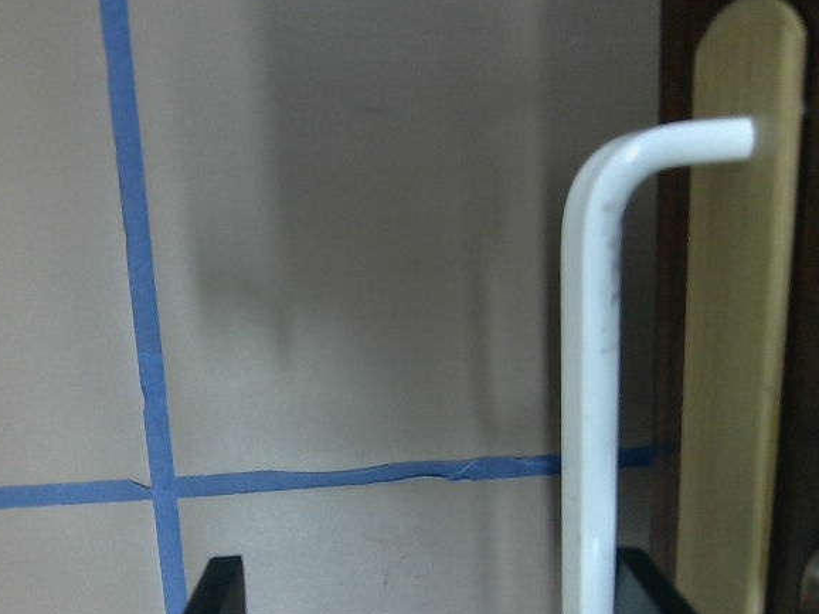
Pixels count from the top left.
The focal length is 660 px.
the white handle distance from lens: 5.0 inches
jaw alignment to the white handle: right: 1.3 inches, up: 3.6 inches
